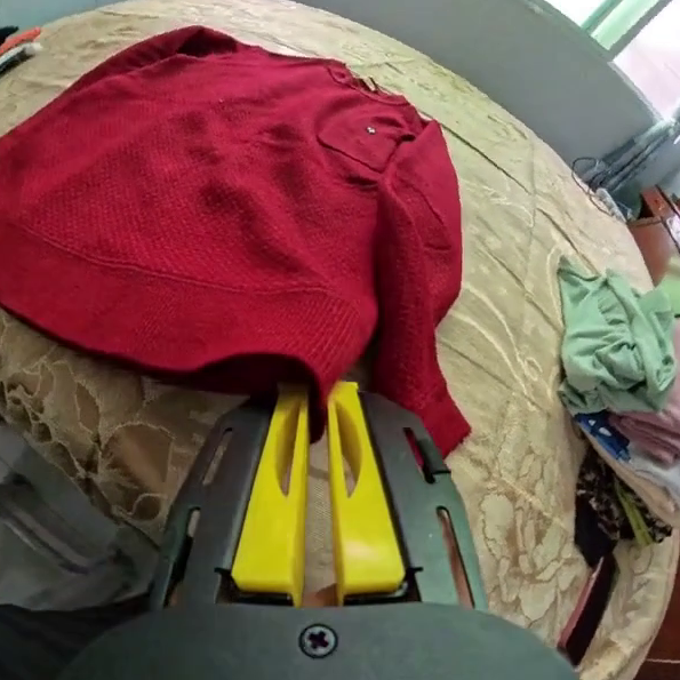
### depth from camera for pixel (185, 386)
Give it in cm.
21.2cm

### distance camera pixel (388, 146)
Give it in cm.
45.6cm

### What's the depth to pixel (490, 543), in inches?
9.9in

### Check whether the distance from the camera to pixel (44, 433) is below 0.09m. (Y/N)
N

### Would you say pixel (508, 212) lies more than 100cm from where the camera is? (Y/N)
N

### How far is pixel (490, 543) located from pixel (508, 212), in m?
0.578m

